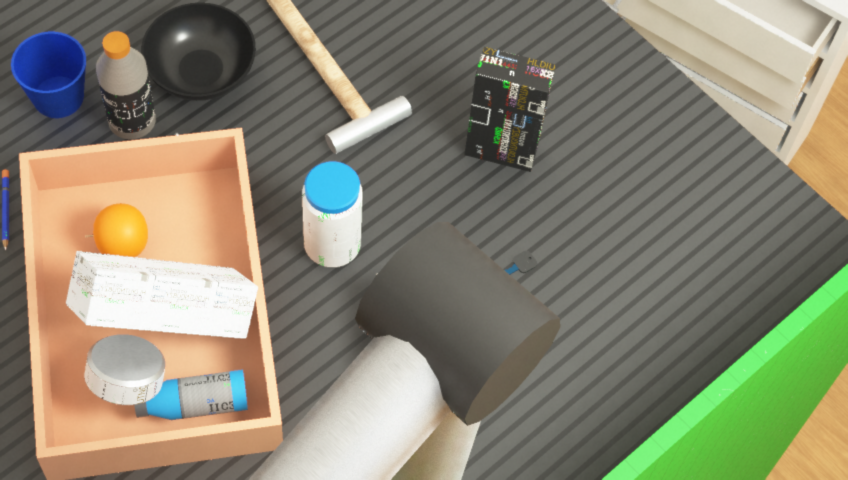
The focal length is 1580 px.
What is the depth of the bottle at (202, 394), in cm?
173.9
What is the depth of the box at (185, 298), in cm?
173.5
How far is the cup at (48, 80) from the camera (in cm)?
191.9
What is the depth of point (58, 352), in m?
1.812
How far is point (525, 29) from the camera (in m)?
2.063
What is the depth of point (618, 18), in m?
2.079
